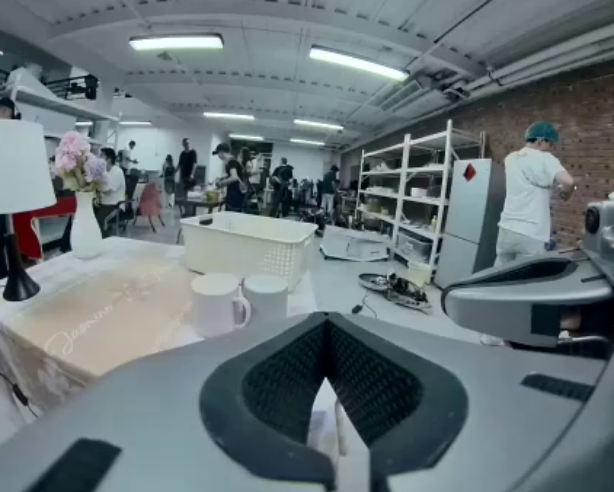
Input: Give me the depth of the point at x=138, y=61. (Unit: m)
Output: That's 2.33 m.
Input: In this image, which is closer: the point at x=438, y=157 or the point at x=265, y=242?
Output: The point at x=265, y=242, I think.
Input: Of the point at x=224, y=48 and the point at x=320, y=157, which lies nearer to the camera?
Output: The point at x=224, y=48 is closest.
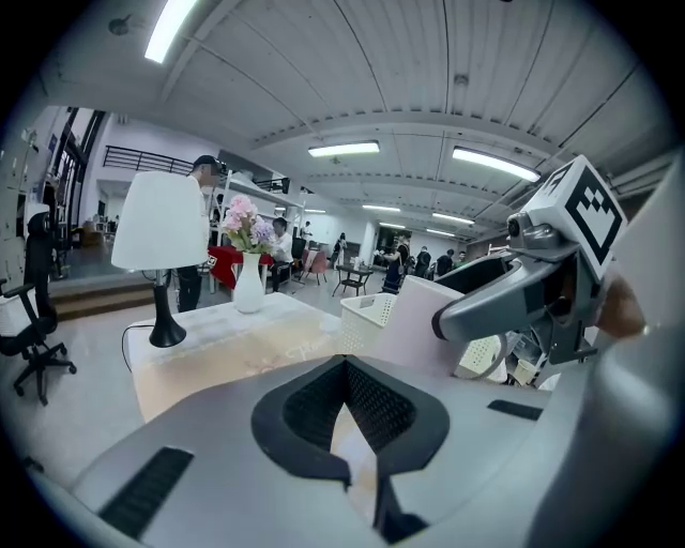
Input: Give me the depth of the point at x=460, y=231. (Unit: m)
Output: That's 4.23 m.
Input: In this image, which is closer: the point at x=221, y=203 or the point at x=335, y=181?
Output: The point at x=221, y=203, I think.
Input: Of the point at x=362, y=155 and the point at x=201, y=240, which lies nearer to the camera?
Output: The point at x=201, y=240 is closest.
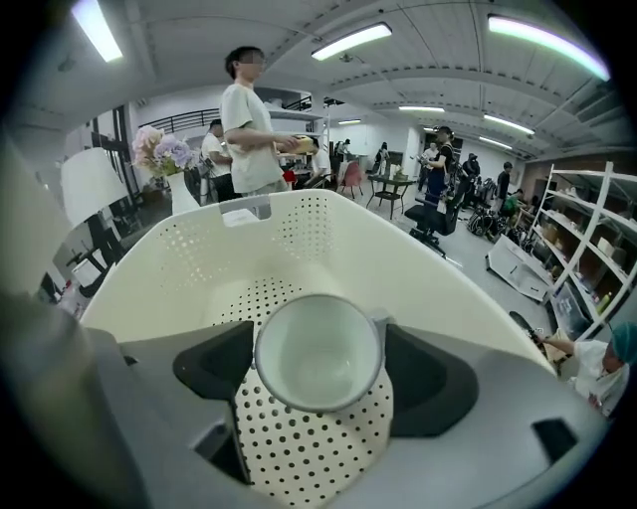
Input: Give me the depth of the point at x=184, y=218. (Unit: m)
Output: That's 0.17 m.
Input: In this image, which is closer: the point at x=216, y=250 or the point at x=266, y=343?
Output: The point at x=266, y=343, I think.
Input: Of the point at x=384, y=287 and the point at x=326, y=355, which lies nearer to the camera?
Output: The point at x=326, y=355 is closest.
